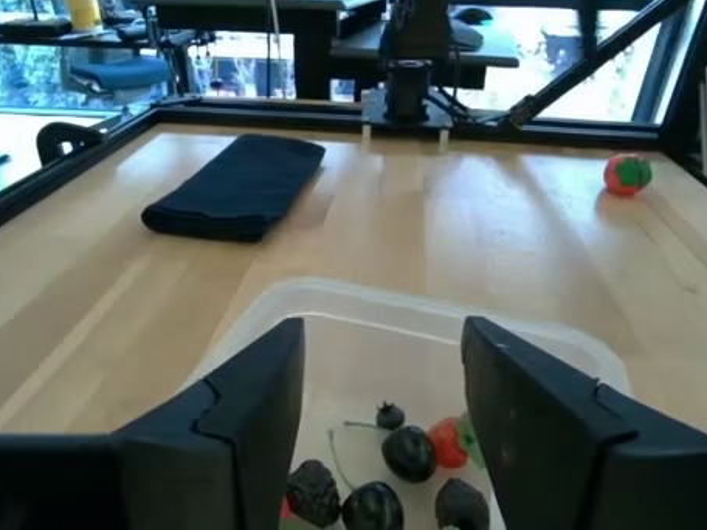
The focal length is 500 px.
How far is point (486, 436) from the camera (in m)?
0.090
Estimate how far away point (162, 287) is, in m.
0.375
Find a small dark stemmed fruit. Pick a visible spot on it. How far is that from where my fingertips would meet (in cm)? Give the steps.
Where the fingertips would meet: pixel (387, 343), depth ≈ 11.0 cm
Small dark stemmed fruit: pixel (372, 505), depth ≈ 21.5 cm
Forward = object depth - fingertip depth = 21.5 - 11.0 = 10.5 cm
Right of the fingertips ≈ 0.4 cm
Down from the fingertips ≈ 8.8 cm
Distance = √(forward² + right² + down²) = √(10.5² + 0.4² + 8.8²) = 13.7 cm
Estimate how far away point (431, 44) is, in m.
0.635
